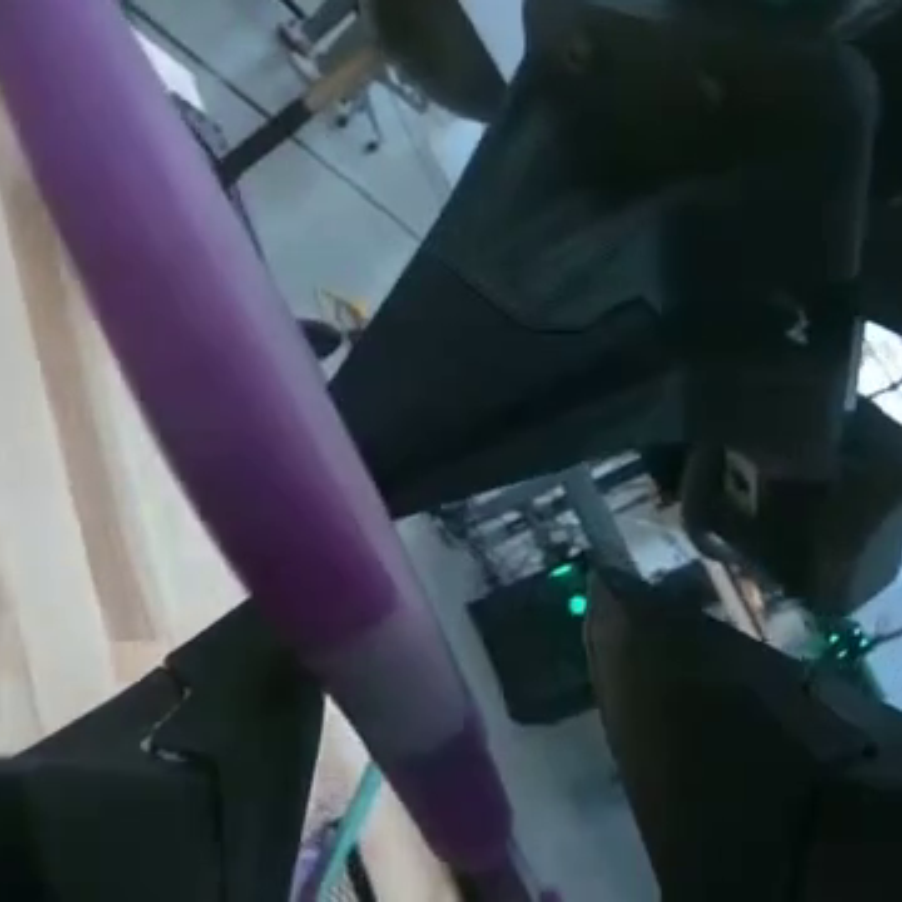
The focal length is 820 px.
side shift to align with the purple scissor handle at 221,352: Left: 23 mm.
measured depth of the purple scissor handle at 221,352: 60 mm.
